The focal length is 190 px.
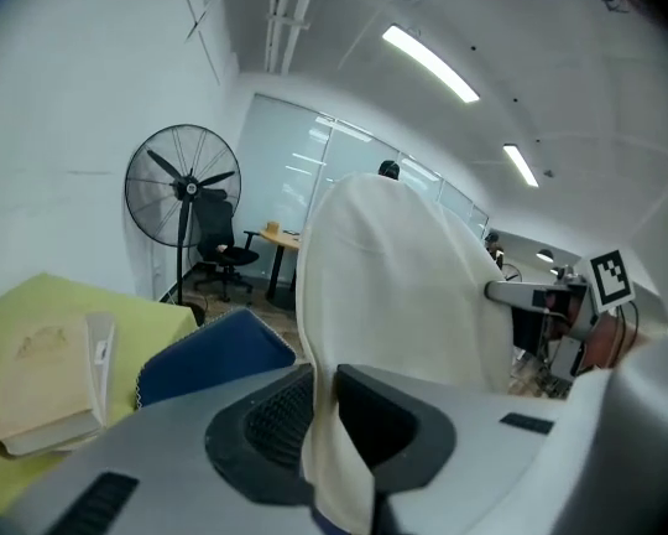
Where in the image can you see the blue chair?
[210, 354]

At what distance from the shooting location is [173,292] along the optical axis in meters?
1.558

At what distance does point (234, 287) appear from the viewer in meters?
2.140

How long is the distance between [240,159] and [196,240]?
58.76 inches

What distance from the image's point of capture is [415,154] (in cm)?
276.4

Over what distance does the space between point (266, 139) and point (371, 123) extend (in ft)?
5.104

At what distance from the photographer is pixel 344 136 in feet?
7.777

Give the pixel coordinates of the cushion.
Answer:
[391,286]

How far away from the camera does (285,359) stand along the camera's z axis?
0.481m

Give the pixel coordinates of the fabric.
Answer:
(332,448)

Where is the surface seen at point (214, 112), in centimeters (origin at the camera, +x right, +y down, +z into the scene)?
(-126.4, -170.3, 146.1)

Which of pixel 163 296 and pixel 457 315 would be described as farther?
pixel 163 296

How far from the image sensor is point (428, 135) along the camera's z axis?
271.6 cm

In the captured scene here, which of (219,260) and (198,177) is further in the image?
(219,260)

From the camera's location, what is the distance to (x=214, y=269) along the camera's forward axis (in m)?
2.317

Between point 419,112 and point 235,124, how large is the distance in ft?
9.469

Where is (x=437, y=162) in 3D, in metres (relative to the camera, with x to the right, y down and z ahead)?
(1.887, -1.900, 2.942)

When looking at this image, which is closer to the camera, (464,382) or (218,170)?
(464,382)

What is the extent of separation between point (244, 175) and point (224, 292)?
151.6 centimetres

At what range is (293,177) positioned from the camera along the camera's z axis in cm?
236.1
